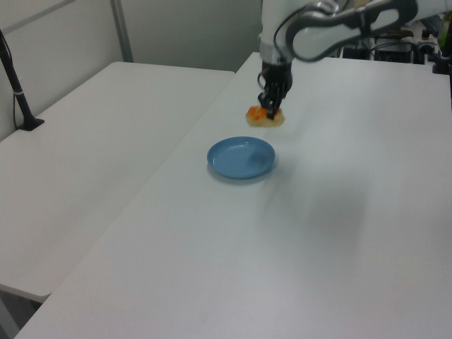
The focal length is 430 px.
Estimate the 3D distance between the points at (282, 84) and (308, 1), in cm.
23.3
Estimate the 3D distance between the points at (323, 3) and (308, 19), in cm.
9.3
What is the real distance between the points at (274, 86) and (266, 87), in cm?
2.0
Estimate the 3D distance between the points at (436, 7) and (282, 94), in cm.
42.1
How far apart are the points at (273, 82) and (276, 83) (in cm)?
2.3
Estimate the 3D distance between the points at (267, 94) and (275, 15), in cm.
20.4
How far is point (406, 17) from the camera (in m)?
0.820
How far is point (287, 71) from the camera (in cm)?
106.4
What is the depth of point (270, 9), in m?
0.953
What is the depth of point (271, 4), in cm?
94.6
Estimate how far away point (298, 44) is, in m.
0.888
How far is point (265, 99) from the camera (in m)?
1.086
